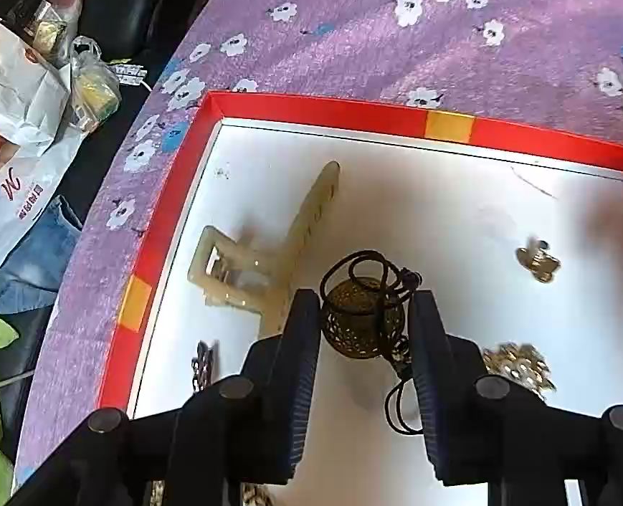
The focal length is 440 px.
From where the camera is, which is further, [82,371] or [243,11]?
[243,11]

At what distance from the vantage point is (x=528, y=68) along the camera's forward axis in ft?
0.847

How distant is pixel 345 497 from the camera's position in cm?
17.9

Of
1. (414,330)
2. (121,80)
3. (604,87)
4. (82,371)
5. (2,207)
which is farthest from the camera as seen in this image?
(121,80)

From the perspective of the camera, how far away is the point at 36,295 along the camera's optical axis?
0.614 metres

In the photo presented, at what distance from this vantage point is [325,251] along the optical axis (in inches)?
8.76

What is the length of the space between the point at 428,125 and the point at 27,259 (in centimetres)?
67.8

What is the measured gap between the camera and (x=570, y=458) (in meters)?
0.063

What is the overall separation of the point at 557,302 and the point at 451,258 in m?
0.061

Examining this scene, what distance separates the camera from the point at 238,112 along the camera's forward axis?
249 mm

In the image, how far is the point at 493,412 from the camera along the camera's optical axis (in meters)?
0.072

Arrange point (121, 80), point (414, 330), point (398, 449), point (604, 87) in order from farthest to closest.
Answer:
1. point (121, 80)
2. point (604, 87)
3. point (398, 449)
4. point (414, 330)

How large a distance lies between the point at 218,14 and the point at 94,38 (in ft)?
1.998

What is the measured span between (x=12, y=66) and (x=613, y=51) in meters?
0.826

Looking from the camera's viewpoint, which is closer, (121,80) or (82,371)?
(82,371)

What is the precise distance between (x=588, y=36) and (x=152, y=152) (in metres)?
0.334

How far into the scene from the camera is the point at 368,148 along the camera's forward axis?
24.1 centimetres

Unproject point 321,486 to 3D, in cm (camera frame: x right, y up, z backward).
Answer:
(0.2, -10.8, -18.2)

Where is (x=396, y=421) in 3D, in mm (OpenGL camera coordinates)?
(37, -78, -189)

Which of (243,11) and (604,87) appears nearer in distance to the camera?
(604,87)

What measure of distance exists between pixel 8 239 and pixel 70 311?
55.9 cm

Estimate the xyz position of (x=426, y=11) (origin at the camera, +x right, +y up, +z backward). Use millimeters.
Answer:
(83, 177, -281)

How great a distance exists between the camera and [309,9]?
28.9 cm
